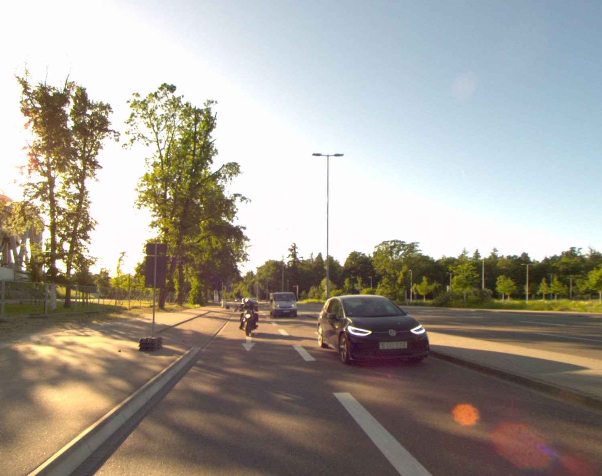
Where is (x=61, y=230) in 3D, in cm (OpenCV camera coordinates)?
(-2123, -79, 3042)

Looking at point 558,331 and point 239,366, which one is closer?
point 239,366

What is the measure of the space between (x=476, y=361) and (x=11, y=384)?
30.5 ft

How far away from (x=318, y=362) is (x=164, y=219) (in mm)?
27769

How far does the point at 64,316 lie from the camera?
20812 mm

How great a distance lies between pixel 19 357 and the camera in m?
7.92

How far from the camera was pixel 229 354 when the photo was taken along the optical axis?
33.8ft

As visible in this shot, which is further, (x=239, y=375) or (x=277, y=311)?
(x=277, y=311)

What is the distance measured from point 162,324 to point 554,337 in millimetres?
17430

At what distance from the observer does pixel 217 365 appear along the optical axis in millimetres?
8612

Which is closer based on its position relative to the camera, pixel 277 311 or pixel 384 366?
pixel 384 366

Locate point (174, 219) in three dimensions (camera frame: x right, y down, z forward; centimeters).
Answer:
(-1363, -200, 3823)

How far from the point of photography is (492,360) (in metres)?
8.20

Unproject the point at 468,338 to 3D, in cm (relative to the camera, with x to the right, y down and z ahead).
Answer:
(594, 368, 1357)

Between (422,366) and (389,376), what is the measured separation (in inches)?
55.8

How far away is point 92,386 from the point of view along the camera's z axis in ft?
18.3

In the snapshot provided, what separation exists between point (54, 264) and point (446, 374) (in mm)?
29399

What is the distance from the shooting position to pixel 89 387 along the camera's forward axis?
5576mm

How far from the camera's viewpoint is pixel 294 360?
9227 millimetres

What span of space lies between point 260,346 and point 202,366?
3506mm

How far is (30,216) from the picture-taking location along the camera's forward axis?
26154 mm

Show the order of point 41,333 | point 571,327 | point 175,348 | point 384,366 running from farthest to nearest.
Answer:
point 571,327, point 41,333, point 175,348, point 384,366

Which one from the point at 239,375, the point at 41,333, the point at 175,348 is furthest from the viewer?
the point at 41,333
